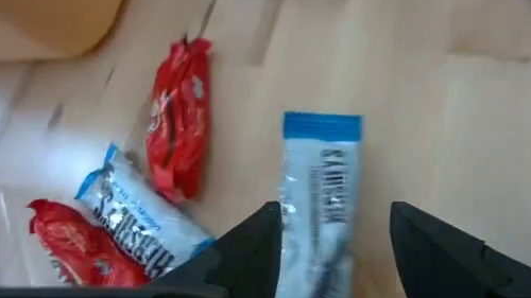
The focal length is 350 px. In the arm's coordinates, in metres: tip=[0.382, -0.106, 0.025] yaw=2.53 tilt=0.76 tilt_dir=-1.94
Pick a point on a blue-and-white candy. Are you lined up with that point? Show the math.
Blue-and-white candy: at (320, 208)
Spot straight below the gripper: (345, 226)
Offset right in the image ~ -0.009 m
Offset up in the image ~ 0.007 m
Image right, in the arm's axes = (cos(yaw), sin(yaw)) = (cos(2.53), sin(2.53)) = (-0.819, 0.574)
Image up, in the arm's axes = (-sin(yaw), cos(yaw)) = (-0.574, -0.819)
Move = offset right * image right + offset up * image up = -0.009 * (-0.819, 0.574) + 0.007 * (-0.574, -0.819) = (0.003, -0.011) m
Goal = tip + move = (0.382, -0.106) + (0.003, -0.011) = (0.385, -0.117) m
Distance to move = sqrt(0.003**2 + (-0.011)**2) = 0.011 m
Lined up (within 0.02 m)? 0.011 < 0.02, so yes
